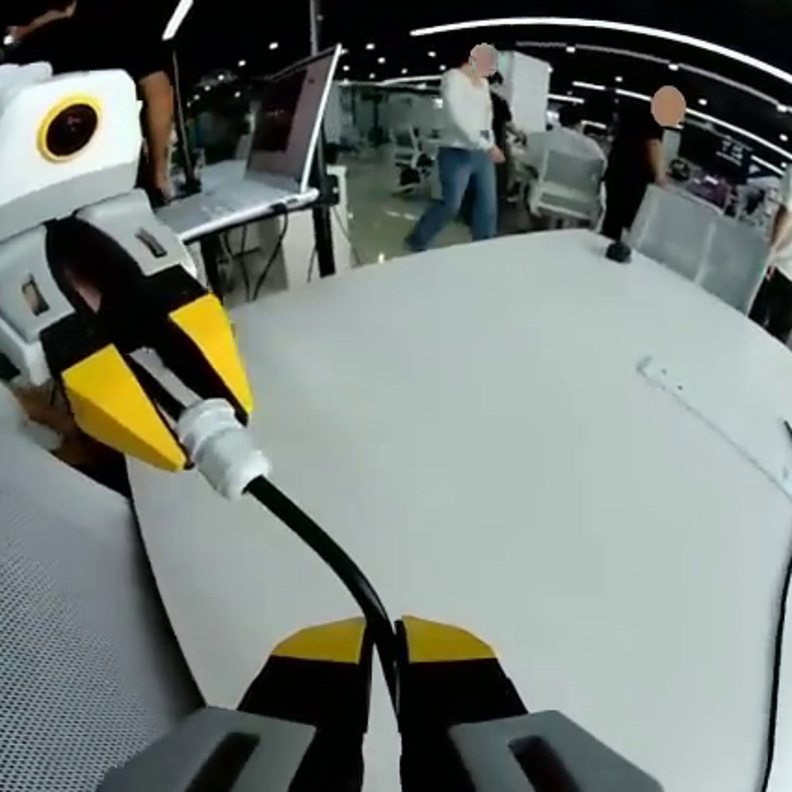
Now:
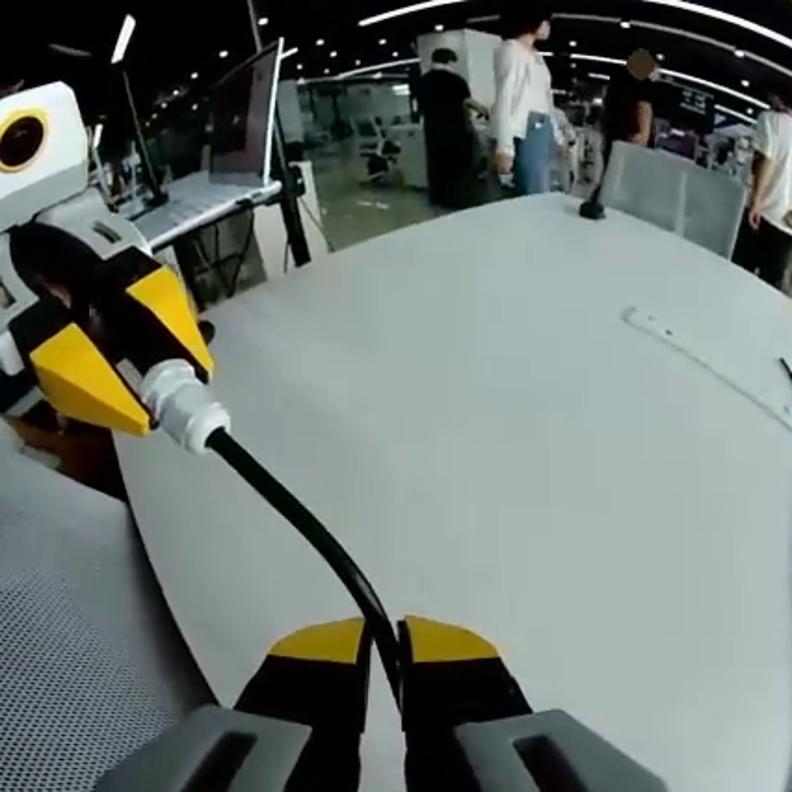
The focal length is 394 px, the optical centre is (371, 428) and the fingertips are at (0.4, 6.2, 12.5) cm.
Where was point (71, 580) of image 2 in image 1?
[70, 575]
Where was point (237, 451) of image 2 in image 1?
[272, 494]
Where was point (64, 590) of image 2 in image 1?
[61, 583]
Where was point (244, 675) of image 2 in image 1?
[248, 676]
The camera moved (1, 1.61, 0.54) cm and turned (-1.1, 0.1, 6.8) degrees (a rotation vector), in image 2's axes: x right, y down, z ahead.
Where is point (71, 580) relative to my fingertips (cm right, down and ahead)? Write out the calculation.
Same point in image 1: (70, 575)
Lens distortion: too large to triangulate
Estimated depth ≈ 20.5 cm
Right of the camera ≈ -21.5 cm
Down from the camera ≈ 10.9 cm
From the fingertips = (right, down, depth) - fingertips = (-21.5, 10.9, 20.5) - (0.4, 6.2, 12.5) = (-21.9, 4.7, 8.0) cm
Is that point where the fingertips would close? no
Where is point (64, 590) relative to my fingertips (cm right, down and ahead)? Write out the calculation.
Same point in image 1: (61, 583)
Lens distortion: too large to triangulate
Estimated depth ≈ 19.3 cm
Right of the camera ≈ -21.3 cm
Down from the camera ≈ 11.2 cm
From the fingertips = (right, down, depth) - fingertips = (-21.3, 11.2, 19.3) - (0.4, 6.2, 12.5) = (-21.7, 5.0, 6.8) cm
Is that point where the fingertips would close? no
